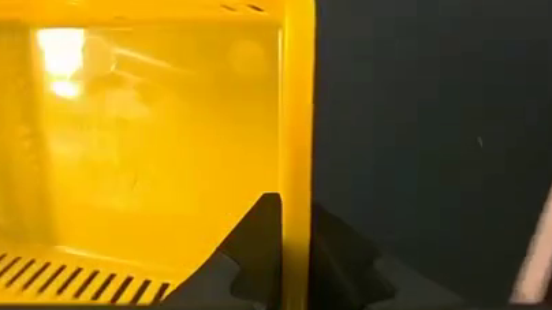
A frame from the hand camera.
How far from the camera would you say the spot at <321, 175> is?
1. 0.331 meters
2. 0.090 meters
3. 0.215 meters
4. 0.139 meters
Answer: 1.
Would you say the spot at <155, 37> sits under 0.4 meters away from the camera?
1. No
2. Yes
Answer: 2.
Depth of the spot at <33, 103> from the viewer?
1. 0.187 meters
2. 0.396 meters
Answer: 1.
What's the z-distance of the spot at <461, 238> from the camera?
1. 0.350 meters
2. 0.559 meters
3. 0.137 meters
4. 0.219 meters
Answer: 1.
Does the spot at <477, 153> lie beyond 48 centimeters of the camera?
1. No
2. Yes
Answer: 1.
